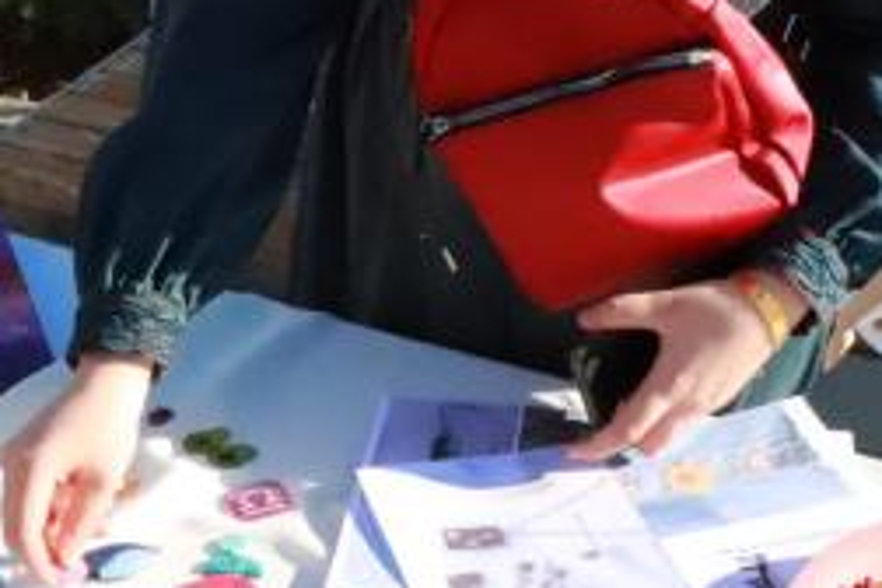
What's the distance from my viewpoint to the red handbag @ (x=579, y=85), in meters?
1.60 meters from the camera.

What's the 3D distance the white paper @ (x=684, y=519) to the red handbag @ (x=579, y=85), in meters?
It's about 0.24 meters.

